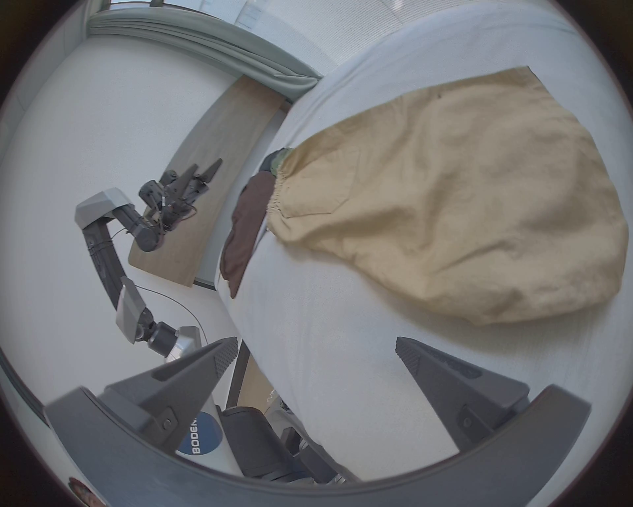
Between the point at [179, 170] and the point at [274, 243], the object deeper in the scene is the point at [179, 170].
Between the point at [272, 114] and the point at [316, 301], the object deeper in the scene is the point at [272, 114].
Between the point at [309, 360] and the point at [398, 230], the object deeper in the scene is the point at [309, 360].
